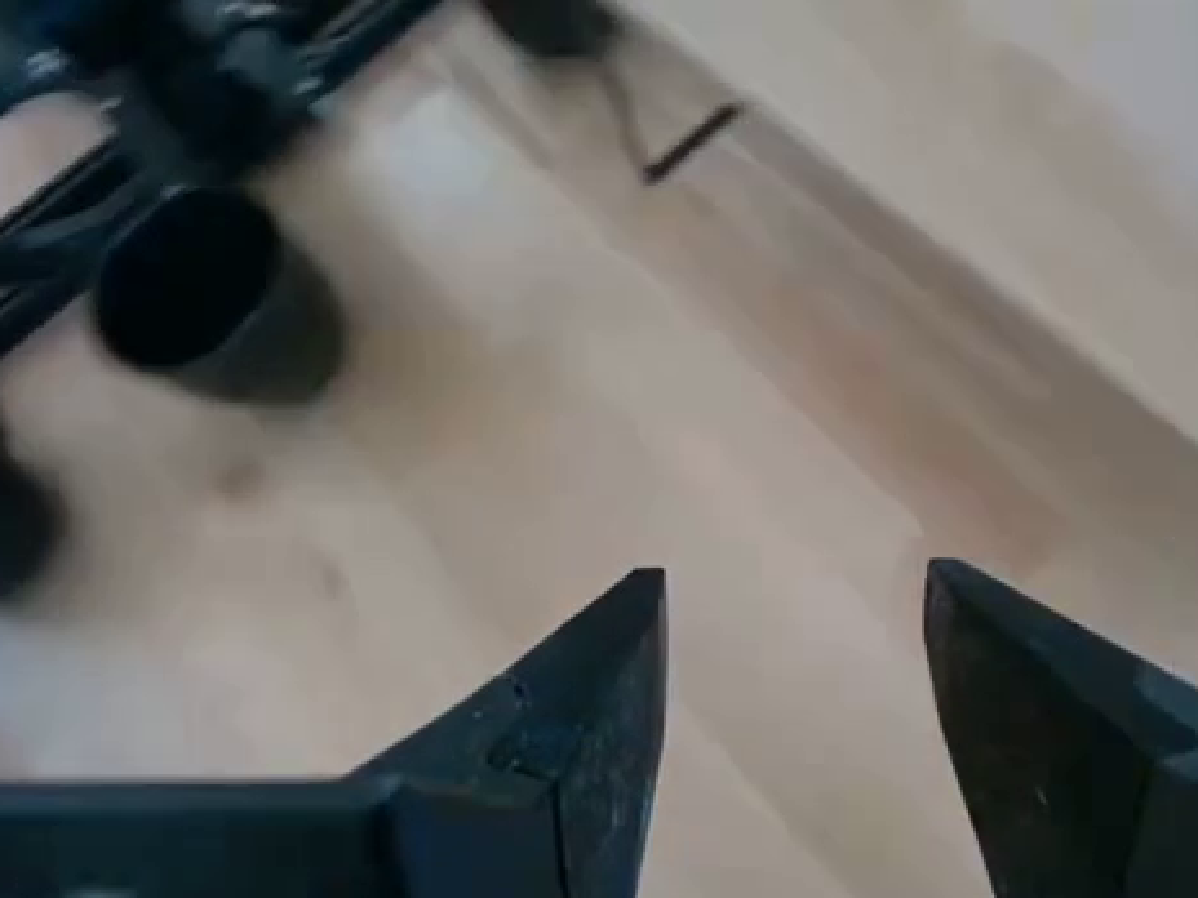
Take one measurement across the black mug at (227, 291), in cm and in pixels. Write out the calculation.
True size ~ 10.2 cm
Opposite edges: (190, 387), (261, 207)
Size in pixels = sqrt((261 - 190)**2 + (387 - 207)**2) = 193 px
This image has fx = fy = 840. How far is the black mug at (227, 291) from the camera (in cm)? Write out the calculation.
Distance from the camera = focal length * true size / size in pixels = 840 * 10.2 / 193 = 44.4 cm
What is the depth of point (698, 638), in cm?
40.1
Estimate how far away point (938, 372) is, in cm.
42.4
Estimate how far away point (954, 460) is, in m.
0.408
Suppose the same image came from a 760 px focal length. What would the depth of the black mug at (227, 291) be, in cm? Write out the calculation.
Distance from the camera = focal length * true size / size in pixels = 760 * 10.2 / 193 = 40.2 cm
